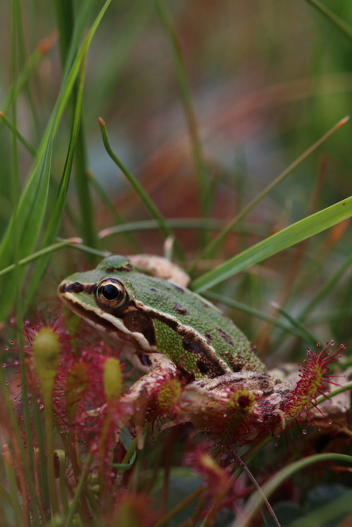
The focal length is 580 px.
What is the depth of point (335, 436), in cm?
10.7
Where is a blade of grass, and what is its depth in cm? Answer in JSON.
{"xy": [62, 189], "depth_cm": 10.1}
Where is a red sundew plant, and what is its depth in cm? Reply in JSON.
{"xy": [312, 382], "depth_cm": 8.9}
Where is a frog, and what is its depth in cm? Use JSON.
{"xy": [162, 329], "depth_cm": 11.5}
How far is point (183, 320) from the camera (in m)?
0.11
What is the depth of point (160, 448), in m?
0.11
